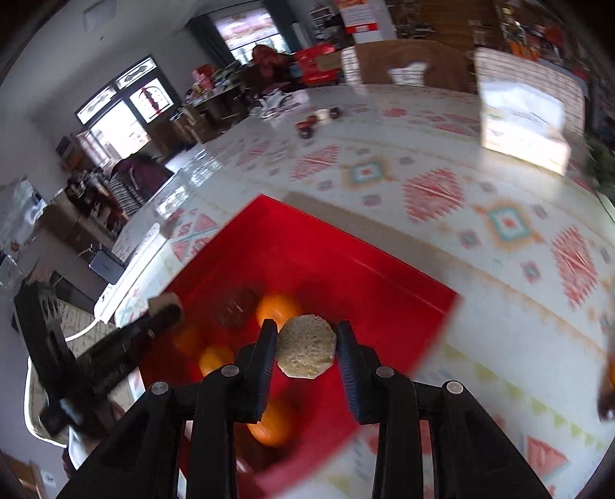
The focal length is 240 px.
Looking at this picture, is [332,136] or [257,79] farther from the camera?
[257,79]

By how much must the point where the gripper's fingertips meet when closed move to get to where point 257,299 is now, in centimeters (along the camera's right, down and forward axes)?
(-4.3, -0.5, 8.4)

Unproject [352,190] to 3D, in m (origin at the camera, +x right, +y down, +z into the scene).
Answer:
(0.058, -0.089, 0.267)

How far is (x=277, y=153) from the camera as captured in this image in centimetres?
40.2

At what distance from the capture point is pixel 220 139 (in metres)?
0.637

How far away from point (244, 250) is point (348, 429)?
0.214m

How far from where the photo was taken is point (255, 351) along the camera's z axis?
0.091 m

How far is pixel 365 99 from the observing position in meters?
0.451

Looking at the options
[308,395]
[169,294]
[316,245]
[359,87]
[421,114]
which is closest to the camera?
[308,395]

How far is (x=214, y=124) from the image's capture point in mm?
3469

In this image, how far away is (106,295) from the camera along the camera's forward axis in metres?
0.321

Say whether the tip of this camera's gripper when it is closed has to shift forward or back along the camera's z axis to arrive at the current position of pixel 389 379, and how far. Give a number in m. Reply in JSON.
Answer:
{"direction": "back", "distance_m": 0.057}

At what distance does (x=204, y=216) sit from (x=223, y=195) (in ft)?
0.164

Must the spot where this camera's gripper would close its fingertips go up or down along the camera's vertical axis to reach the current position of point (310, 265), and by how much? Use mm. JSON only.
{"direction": "up", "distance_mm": 36}

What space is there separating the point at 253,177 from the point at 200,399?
37.4cm

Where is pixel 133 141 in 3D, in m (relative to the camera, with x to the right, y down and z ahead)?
(-3.451, -2.503, 3.355)

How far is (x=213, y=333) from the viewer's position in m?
0.215

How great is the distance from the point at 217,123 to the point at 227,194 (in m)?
4.105

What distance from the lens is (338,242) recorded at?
20.5cm

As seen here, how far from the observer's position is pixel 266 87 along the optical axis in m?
2.713

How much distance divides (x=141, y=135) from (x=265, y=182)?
16.805 ft

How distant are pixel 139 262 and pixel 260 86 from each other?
3.500 m

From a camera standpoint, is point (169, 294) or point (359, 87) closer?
point (169, 294)

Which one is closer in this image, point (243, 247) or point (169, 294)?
point (169, 294)

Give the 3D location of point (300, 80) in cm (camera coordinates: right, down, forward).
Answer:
(-4.4, -271.6, 267.5)

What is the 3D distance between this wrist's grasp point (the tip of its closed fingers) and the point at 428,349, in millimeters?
91

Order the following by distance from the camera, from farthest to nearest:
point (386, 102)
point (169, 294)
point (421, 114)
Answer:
point (386, 102) > point (421, 114) > point (169, 294)
